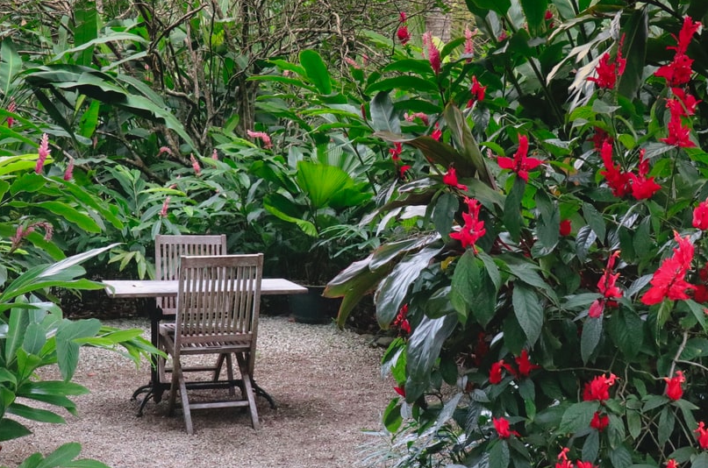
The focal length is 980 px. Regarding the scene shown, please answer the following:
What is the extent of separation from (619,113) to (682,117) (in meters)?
0.34

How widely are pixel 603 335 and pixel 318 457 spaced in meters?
2.58

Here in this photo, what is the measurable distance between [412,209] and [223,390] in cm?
347

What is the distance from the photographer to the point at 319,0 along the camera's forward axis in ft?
26.5

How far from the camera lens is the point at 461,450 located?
8.81 feet

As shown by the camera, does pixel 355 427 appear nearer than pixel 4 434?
No

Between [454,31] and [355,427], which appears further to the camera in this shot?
[454,31]

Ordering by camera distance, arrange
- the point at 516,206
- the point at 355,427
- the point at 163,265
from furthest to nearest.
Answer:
the point at 163,265
the point at 355,427
the point at 516,206

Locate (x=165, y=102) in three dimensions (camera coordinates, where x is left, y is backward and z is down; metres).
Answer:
(1.60, -8.37, -1.13)

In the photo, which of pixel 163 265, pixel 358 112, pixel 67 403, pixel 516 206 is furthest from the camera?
pixel 163 265

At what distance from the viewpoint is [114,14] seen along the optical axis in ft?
27.3

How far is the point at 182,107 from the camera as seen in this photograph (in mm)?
8418

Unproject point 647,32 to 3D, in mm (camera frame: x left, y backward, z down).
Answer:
(-719, -2355, -492)

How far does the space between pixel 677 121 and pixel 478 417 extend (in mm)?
888

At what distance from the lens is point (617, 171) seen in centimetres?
211

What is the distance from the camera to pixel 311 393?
5.76 metres

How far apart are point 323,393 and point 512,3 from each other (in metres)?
3.37

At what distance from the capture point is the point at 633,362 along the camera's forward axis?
226 centimetres

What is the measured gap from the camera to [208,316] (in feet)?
16.9

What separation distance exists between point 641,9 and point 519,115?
0.73m

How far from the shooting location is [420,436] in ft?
9.82

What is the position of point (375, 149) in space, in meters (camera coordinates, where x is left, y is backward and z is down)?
(-0.13, -5.90, -0.51)

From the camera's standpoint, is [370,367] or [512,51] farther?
[370,367]
